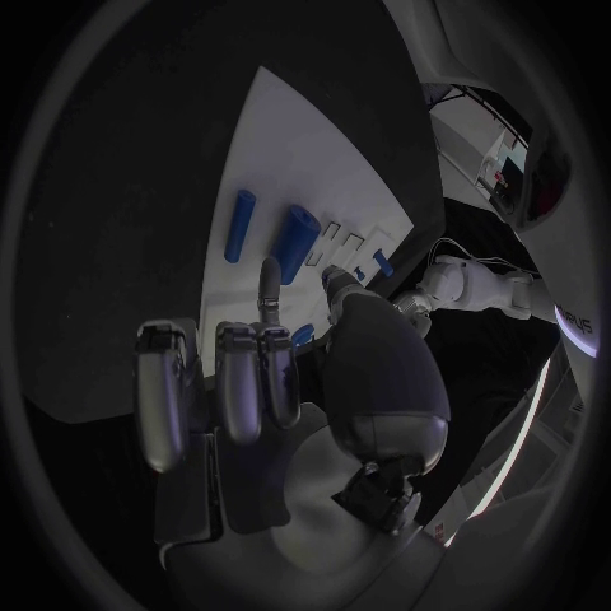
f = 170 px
Query: Estimate how far from the lens the point located at column 239, row 225 is. In meters, please. Just the number.
Result: 0.118
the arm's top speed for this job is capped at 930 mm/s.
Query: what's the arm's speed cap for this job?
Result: it's capped at 930 mm/s.
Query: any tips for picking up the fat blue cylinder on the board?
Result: wrap the fingers around its sides with a steady grip so it doesn't roll away.
Query: Quick one: depth of the surface at column 274, row 252 in meters? Just the number.
Result: 0.160
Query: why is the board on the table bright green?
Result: it isn't green, the board is a pale white or grey colour.
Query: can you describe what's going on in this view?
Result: a dark robotic hand is reaching over a pale board on a black table, with blue cylinders and some smaller blue and pale pieces on it. a white robot arm is off to the right, and the whole picture is dim with a round fisheye look.
Query: So how far away from us is the surface at column 393, row 238 in this picture in meters? Just the number.
Result: 0.311
